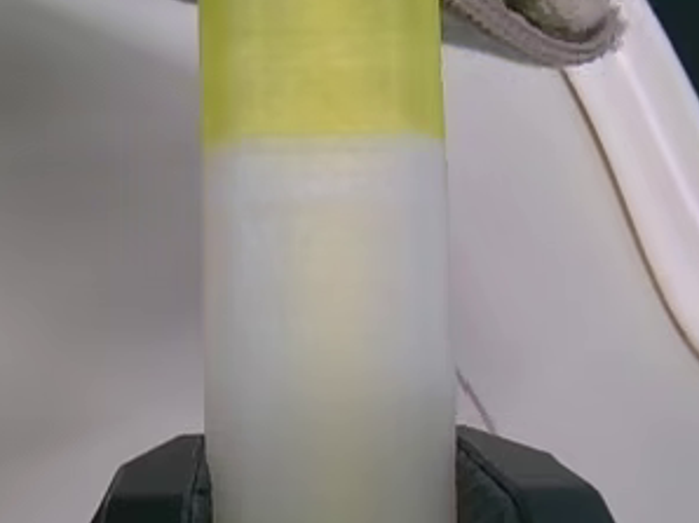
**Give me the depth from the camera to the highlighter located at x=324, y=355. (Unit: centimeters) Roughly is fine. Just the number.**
8

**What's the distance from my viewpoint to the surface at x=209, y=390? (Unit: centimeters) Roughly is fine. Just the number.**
9

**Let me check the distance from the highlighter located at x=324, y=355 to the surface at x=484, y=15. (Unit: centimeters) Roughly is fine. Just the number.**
5

